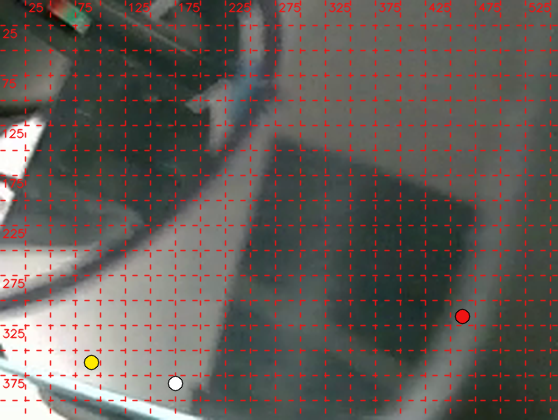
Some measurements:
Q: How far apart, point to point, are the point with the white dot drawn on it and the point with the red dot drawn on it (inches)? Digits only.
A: 0.9
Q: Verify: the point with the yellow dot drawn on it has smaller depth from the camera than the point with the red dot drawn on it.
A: No.
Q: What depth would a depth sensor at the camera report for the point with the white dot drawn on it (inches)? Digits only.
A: 2.3
